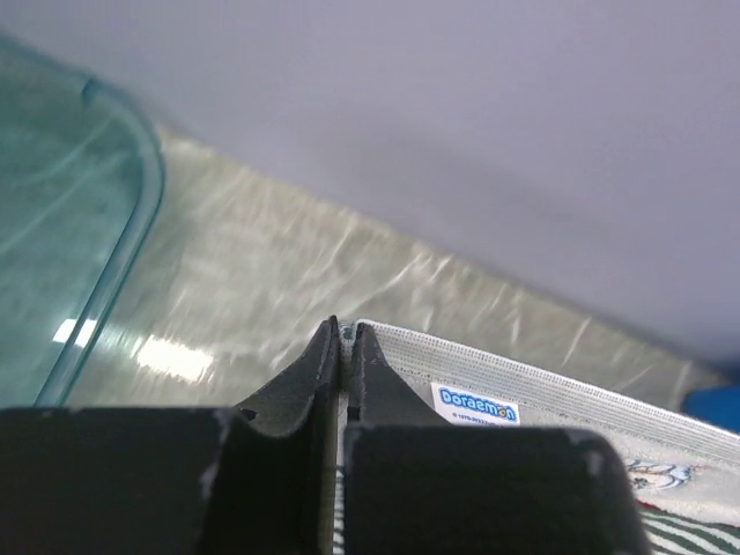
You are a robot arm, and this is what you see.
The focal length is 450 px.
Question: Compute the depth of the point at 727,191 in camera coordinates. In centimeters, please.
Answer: The camera is 24.4 cm from the point at 727,191.

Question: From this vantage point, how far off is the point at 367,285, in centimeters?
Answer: Somewhere near 42.7 cm.

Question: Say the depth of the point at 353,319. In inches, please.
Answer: That's 16.4 in.

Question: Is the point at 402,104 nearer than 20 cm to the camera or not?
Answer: No.

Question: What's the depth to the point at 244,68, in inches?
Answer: It's about 11.0 in away.

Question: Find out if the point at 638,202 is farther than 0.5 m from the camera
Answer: No.

